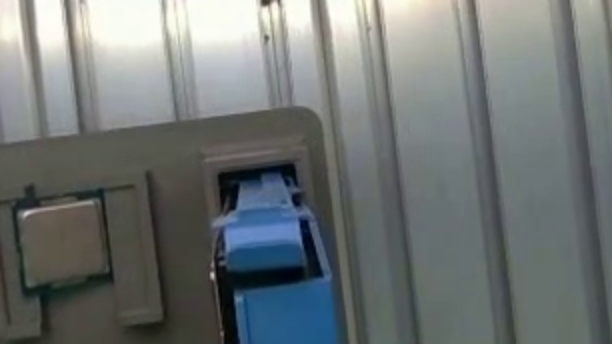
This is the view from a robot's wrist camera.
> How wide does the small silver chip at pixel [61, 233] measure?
around 33 mm
